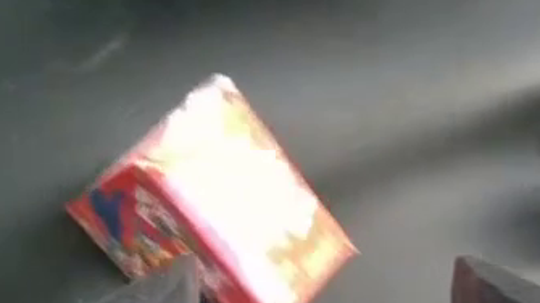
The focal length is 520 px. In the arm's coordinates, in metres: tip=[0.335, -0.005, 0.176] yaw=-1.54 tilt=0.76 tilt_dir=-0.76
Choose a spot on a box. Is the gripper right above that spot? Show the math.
Box: pixel (220, 199)
Where the gripper would land: (104, 274)
Offset right in the picture ≈ 0.001 m
Offset up in the picture ≈ 0.023 m
Picture right, in the arm's axes = (cos(yaw), sin(yaw)) = (cos(-1.54), sin(-1.54)) = (0.031, -1.000)
Picture up, in the arm's axes = (-sin(yaw), cos(yaw)) = (1.000, 0.031)
Move = offset right * picture right + offset up * picture up = 0.001 * (0.031, -1.000) + 0.023 * (1.000, 0.031) = (0.023, 0.000) m
New position = tip + move = (0.335, -0.005) + (0.023, 0.000) = (0.358, -0.005) m
Length of the move = sqrt(0.023^2 + 0.000^2) = 0.023 m
Lined up (within 0.02 m)? 0.023 >= 0.02, so no
